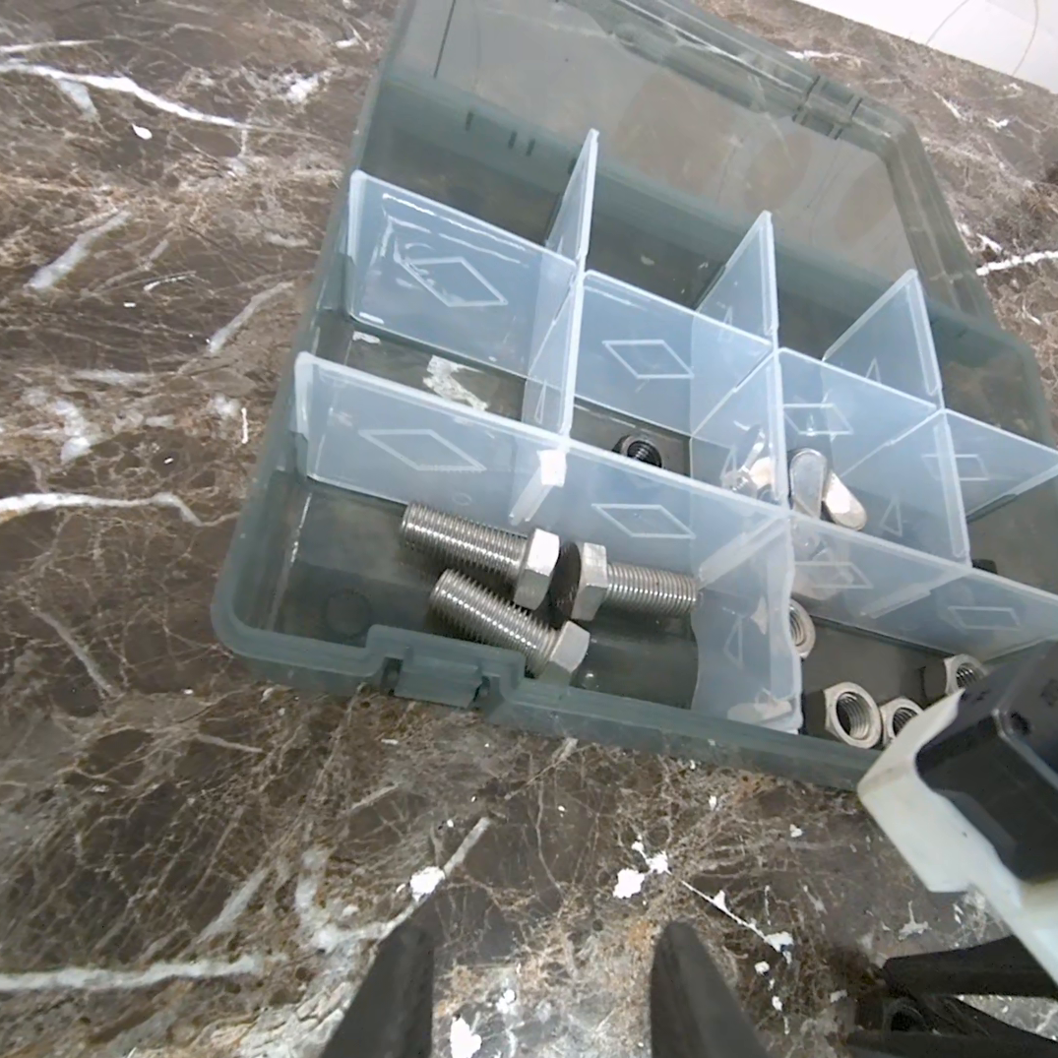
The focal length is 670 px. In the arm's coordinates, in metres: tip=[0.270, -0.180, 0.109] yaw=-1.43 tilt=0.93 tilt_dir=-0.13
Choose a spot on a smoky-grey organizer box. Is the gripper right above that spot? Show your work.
Smoky-grey organizer box: at (544, 305)
Where the gripper would land: (410, 940)
Error right in the picture ≈ 0.025 m
Error up in the picture ≈ 0.181 m
Picture right, in the arm's axes = (cos(yaw), sin(yaw)) = (cos(-1.43), sin(-1.43)) = (0.140, -0.990)
Picture up, in the arm's axes = (-sin(yaw), cos(yaw)) = (0.990, 0.140)
Move = error right · picture right + error up · picture up = 0.025 · (0.140, -0.990) + 0.181 · (0.990, 0.140) = (0.183, 0.001) m
New position = tip + move = (0.270, -0.180) + (0.183, 0.001) = (0.453, -0.179) m
Length of the move = √(0.183² + 0.001²) = 0.183 m
Lined up (within 0.02 m)? 0.183 ≥ 0.02, so no
